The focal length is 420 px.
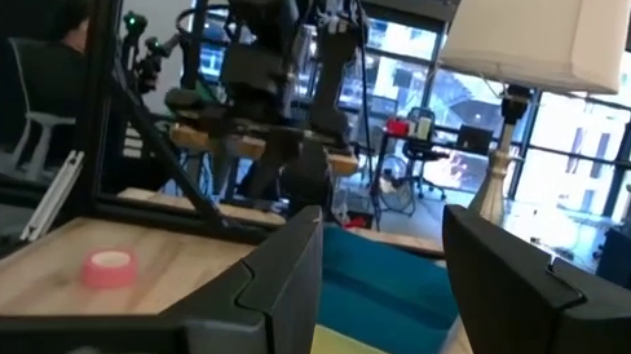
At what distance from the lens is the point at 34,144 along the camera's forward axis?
222.4 cm

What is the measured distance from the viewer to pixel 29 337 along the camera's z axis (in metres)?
0.038

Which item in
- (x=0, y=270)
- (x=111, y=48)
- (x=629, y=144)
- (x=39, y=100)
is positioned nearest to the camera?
(x=0, y=270)

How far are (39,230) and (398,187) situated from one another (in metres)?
4.020

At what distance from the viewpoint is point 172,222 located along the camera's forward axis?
73.6cm

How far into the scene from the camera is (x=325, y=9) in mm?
460

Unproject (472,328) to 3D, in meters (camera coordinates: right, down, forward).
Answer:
(0.036, 0.034, 0.094)

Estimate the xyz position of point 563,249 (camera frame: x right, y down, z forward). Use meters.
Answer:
(2.173, 0.644, 3.536)

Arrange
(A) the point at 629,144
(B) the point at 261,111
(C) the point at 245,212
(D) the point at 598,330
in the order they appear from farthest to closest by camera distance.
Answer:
1. (A) the point at 629,144
2. (C) the point at 245,212
3. (B) the point at 261,111
4. (D) the point at 598,330

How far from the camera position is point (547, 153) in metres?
4.235

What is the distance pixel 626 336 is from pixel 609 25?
565 mm

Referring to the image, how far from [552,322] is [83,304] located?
1.762ft

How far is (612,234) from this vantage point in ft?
10.125

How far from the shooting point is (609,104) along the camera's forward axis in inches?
158.50

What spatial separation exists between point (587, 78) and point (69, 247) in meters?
0.714

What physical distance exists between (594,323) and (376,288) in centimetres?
62.2

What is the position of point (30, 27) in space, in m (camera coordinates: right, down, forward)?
(-2.307, -1.217, 3.552)

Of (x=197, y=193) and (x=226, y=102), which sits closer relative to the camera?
(x=226, y=102)

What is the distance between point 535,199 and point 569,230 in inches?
18.85

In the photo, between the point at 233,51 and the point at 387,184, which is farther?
the point at 387,184

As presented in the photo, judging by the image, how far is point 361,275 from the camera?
672 millimetres

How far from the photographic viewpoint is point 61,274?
54.8 centimetres

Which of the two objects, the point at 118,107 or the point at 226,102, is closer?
the point at 226,102
